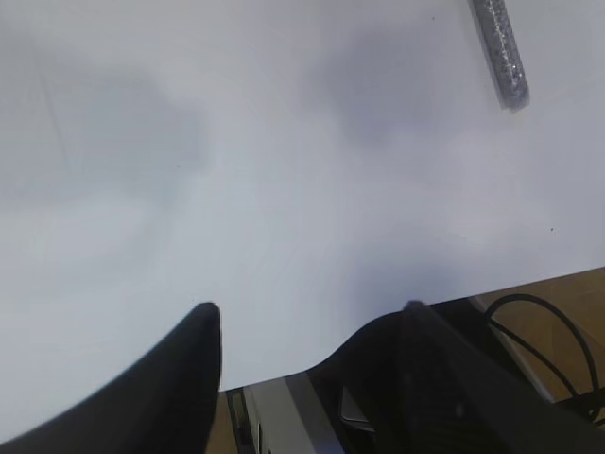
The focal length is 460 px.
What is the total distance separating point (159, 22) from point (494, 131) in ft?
0.633

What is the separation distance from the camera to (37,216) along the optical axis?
22.8 centimetres

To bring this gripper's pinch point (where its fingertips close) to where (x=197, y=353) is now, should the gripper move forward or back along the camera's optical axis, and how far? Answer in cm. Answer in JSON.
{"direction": "back", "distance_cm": 2.5}

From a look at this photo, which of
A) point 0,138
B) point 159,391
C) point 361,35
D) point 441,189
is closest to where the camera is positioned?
point 159,391

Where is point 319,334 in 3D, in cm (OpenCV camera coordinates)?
(1.0, 7.3, 27.5)

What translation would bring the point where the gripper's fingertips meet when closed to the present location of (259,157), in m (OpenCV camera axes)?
(-0.025, -0.060, 0.126)

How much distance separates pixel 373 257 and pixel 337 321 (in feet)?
0.143

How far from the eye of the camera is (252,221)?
0.829 ft

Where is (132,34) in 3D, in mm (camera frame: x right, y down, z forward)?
(-80, -84, 222)

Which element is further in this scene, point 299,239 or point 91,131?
point 299,239

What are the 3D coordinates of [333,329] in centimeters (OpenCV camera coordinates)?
(1.8, 7.0, 27.7)

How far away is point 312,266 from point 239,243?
0.044m

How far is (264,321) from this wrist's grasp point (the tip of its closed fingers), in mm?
150

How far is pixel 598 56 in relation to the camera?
0.279 metres

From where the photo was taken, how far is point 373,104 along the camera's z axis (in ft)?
0.837

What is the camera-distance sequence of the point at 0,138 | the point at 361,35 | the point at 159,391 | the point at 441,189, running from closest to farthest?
1. the point at 159,391
2. the point at 0,138
3. the point at 361,35
4. the point at 441,189

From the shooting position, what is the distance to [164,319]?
252 mm

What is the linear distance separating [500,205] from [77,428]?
269mm

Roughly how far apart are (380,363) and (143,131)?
19.4cm

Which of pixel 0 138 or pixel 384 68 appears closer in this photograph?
pixel 0 138

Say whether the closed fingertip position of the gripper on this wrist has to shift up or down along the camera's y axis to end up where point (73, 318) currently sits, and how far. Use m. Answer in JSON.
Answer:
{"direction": "down", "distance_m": 0.023}

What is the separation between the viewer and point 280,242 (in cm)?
25.8

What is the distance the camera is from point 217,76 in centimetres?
23.4

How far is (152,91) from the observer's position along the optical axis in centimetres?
22.9

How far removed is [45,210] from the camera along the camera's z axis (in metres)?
0.228
